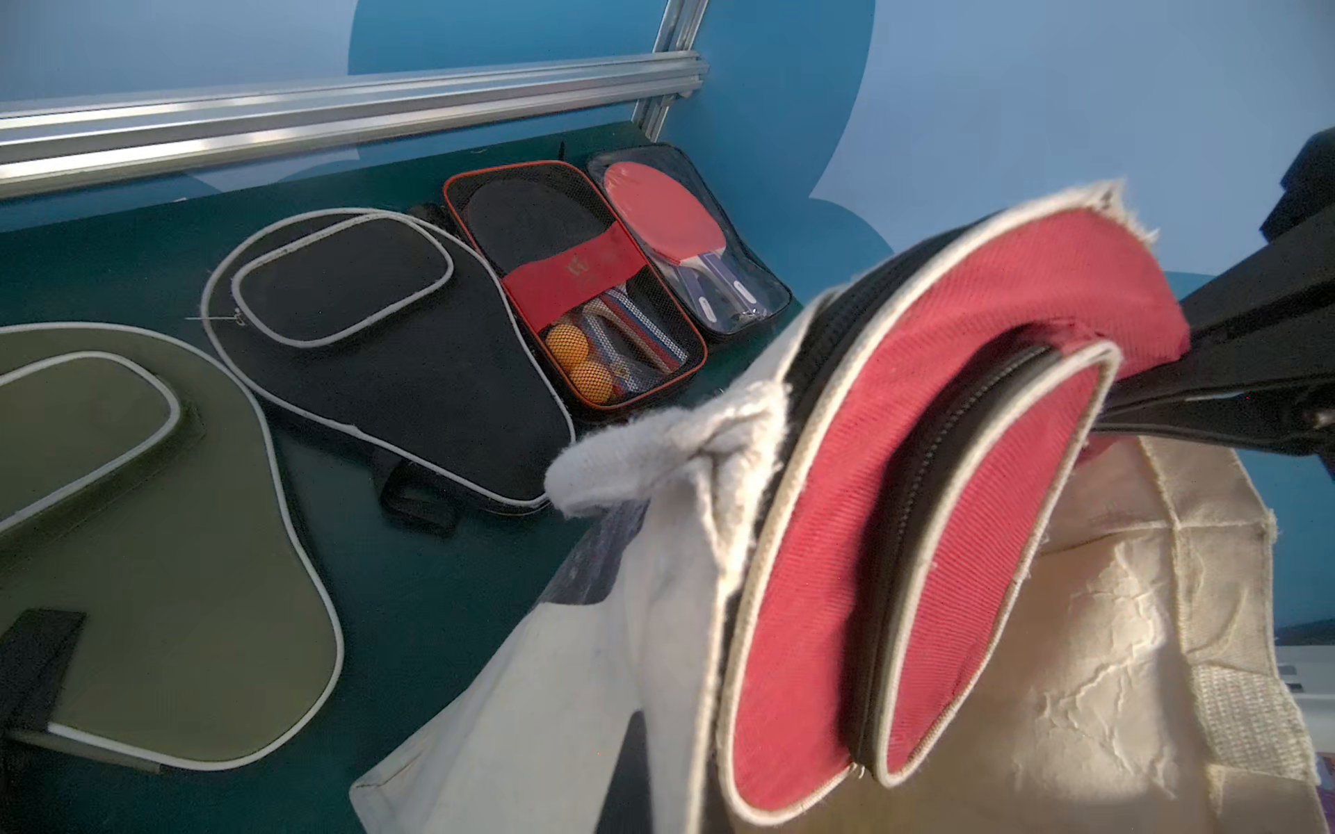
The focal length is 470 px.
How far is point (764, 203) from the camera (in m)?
0.661
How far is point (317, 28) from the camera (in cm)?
35.4
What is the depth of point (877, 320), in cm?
8.0
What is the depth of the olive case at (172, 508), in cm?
24.8
